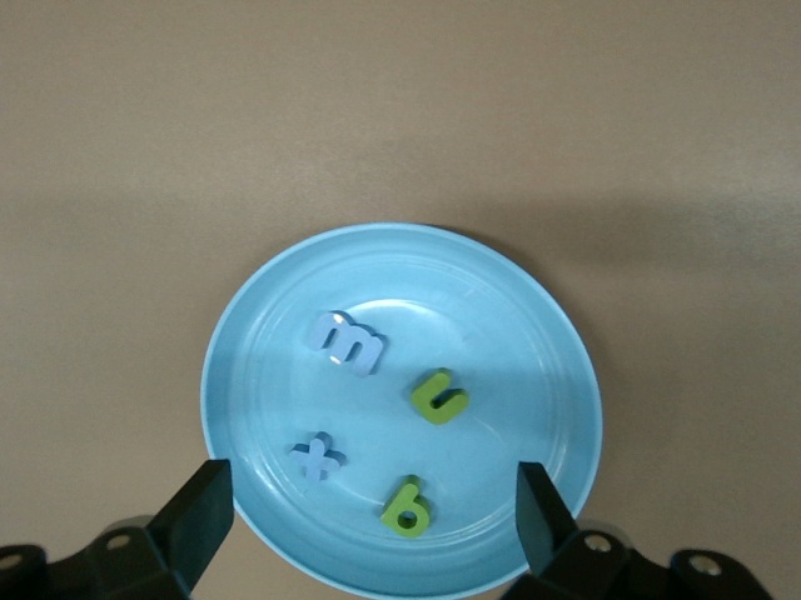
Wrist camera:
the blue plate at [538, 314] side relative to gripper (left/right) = right
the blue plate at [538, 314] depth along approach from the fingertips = 0.066m
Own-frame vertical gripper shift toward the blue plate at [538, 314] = up
